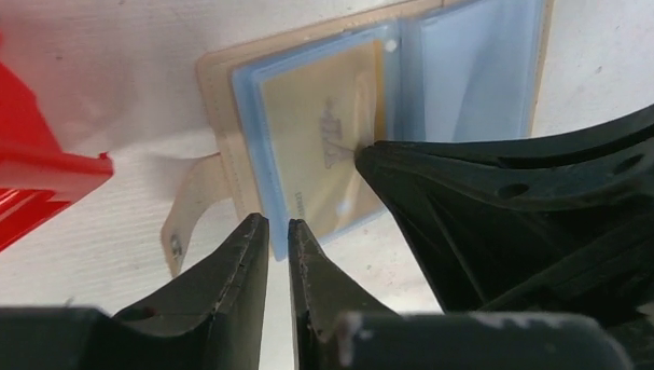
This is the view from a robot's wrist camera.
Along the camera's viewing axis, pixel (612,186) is 11.5 centimetres out.
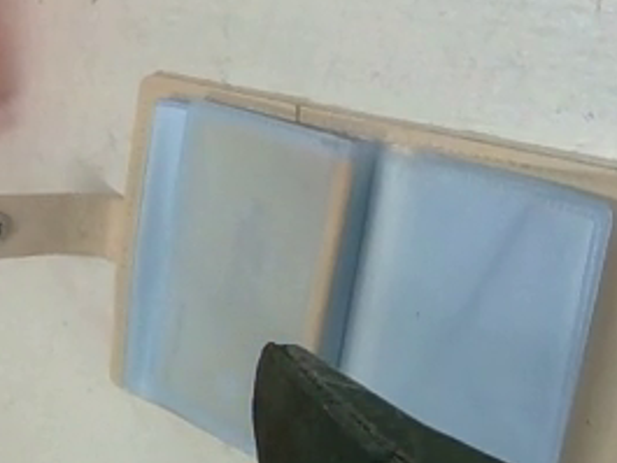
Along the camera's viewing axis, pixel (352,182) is 27.0 centimetres out.
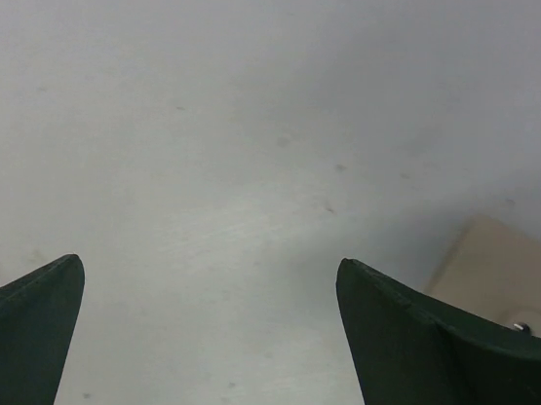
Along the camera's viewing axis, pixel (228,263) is 32.3 centimetres out.
